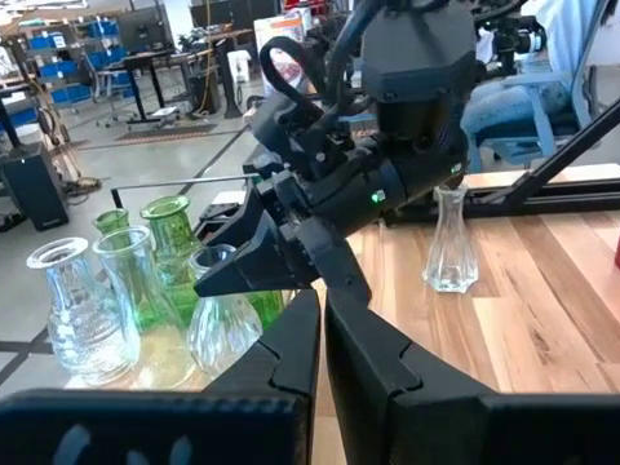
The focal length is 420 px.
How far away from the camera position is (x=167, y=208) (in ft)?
1.34

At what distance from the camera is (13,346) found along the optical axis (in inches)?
75.53

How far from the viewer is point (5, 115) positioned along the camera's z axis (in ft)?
11.18

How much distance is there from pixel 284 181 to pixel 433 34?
0.413 ft

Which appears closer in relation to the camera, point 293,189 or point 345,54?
point 345,54

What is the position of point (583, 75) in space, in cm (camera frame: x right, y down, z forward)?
(122.8, -70.8, 194.6)

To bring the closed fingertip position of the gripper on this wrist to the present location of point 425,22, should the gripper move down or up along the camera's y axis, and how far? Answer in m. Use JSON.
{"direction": "up", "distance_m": 0.135}

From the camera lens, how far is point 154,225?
1.326ft

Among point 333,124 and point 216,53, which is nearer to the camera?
point 333,124

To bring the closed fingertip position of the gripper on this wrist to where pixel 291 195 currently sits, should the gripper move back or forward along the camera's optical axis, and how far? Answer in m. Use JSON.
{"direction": "forward", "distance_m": 0.179}

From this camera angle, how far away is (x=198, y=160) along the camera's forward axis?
404.7 centimetres

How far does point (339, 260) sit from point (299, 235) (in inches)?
1.08

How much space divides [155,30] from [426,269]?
19.039 ft

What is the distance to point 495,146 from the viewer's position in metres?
2.20

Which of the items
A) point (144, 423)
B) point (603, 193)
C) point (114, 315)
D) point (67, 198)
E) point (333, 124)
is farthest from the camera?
point (67, 198)

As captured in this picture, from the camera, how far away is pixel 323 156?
0.27 m

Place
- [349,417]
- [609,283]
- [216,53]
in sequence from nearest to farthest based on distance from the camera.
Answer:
[349,417], [609,283], [216,53]

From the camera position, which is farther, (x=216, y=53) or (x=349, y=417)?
(x=216, y=53)

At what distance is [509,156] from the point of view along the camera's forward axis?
2224 millimetres

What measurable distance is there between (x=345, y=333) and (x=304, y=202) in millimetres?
206

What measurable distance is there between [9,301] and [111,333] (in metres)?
2.51

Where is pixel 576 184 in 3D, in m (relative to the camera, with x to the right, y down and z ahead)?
(0.434, -0.079, 0.703)

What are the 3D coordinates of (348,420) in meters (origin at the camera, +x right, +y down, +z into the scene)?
(0.007, 0.037, 0.082)

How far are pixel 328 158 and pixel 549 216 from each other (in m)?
0.53

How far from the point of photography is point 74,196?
3780 millimetres

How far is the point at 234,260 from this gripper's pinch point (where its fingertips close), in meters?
0.18

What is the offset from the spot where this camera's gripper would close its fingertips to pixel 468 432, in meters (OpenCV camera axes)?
(0.012, -0.001, -0.068)
